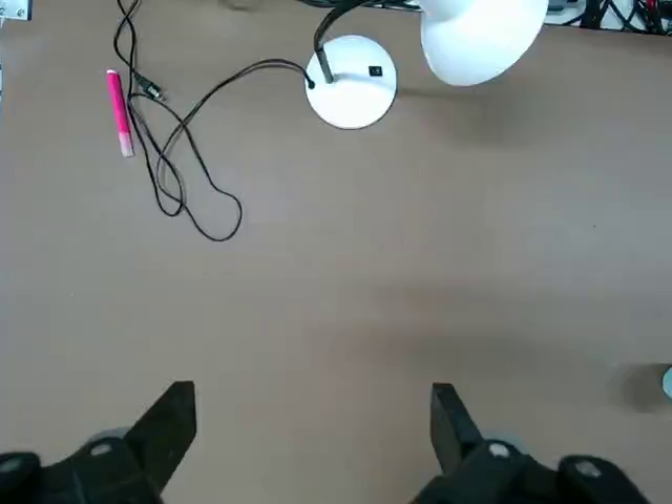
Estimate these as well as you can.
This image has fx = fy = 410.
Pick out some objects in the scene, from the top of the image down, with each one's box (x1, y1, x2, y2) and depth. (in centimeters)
1. white desk lamp: [306, 0, 548, 129]; 34.8 cm
2. black power cable: [113, 0, 315, 242]; 64.5 cm
3. black power cable: [609, 0, 649, 34]; 61.9 cm
4. pink marker: [107, 69, 134, 158]; 62.8 cm

